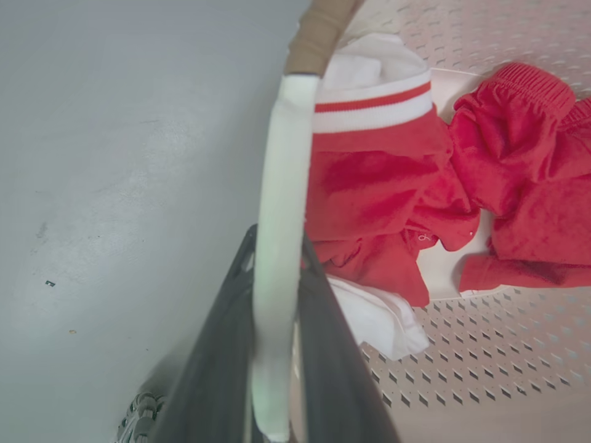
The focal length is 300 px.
Question: How far is pixel (120, 416) from me, looking through this camera? Roughly is fine.
Answer: 38 centimetres

Question: How far is pixel (88, 53) from me, looking through this camera? Roughly is fine.
Answer: 31 centimetres

Question: How far is pixel (522, 280) from me, looking through this camera? Roughly is fine.
Answer: 28 centimetres

